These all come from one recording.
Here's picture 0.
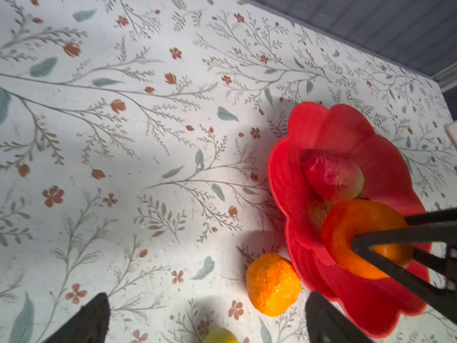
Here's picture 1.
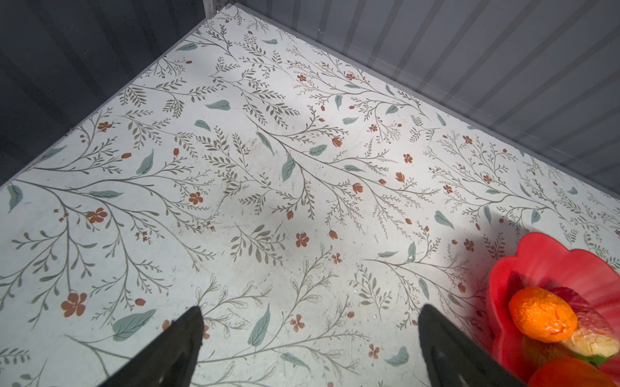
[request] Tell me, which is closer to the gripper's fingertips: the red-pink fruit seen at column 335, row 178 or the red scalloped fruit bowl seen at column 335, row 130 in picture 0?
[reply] The red-pink fruit
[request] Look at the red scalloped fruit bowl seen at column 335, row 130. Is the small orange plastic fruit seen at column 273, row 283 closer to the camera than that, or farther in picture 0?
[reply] Closer
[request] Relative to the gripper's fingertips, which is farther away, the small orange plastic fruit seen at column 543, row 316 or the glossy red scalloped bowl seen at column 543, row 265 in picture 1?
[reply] The glossy red scalloped bowl
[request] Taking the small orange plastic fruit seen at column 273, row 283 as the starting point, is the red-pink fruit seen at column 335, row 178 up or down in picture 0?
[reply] Up
